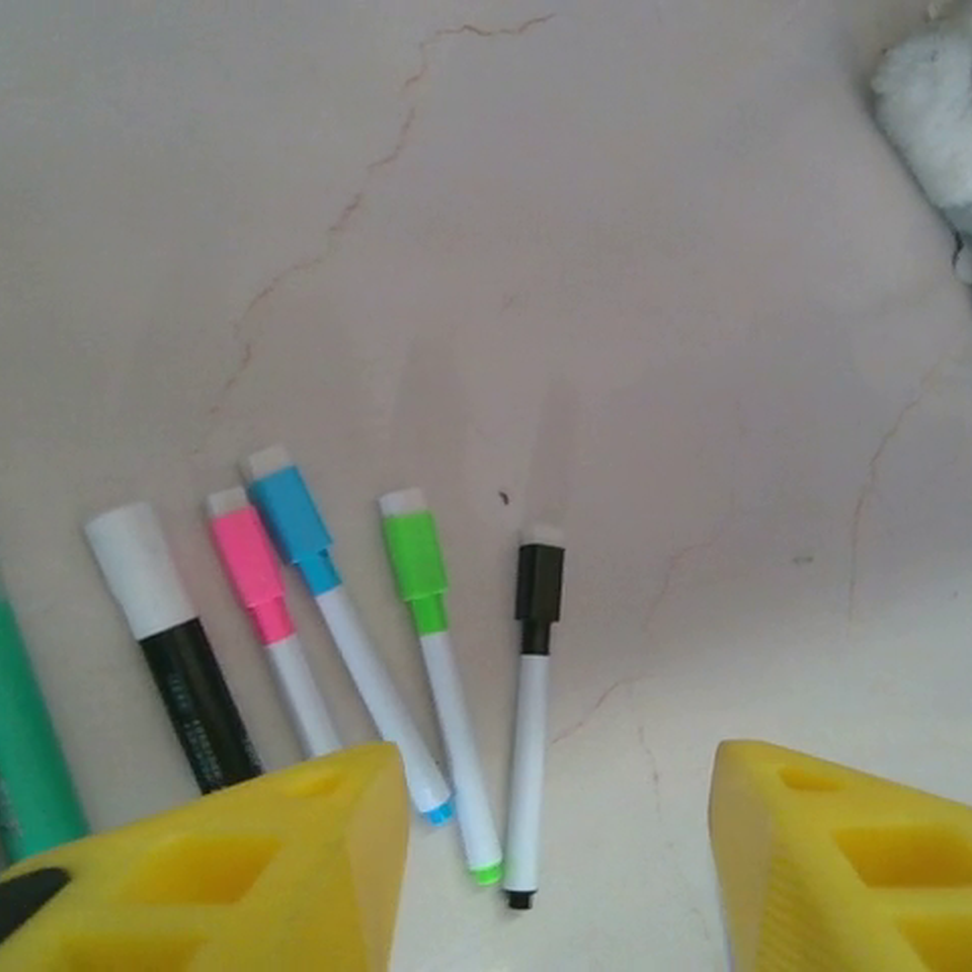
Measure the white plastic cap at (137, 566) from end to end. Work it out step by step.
Actual size: about 3.1 cm
Edge pixels: (114, 508), (164, 630)
Size in pixels = sqrt((164 - 114)^2 + (630 - 508)^2) = 132 px
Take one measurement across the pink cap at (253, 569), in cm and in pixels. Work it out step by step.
Actual size: about 4.0 cm
Edge pixels: (220, 494), (284, 638)
Size in pixels = sqrt((284 - 220)^2 + (638 - 494)^2) = 158 px
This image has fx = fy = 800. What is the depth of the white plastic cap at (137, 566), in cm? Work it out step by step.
Distance from the camera = focal length * actual size / size in pixels = 800 * 3.1 / 132 = 18.8 cm
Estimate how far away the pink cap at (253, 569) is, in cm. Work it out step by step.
Distance from the camera = focal length * actual size / size in pixels = 800 * 4.0 / 158 = 20.3 cm
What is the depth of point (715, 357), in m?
0.331
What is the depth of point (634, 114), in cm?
33.4
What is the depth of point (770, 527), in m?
0.329
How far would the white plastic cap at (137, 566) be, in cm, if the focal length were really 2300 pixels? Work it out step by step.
Distance from the camera = focal length * actual size / size in pixels = 2300 * 3.1 / 132 = 54.0 cm
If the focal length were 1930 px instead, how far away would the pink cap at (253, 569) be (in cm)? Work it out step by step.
Distance from the camera = focal length * actual size / size in pixels = 1930 * 4.0 / 158 = 48.9 cm
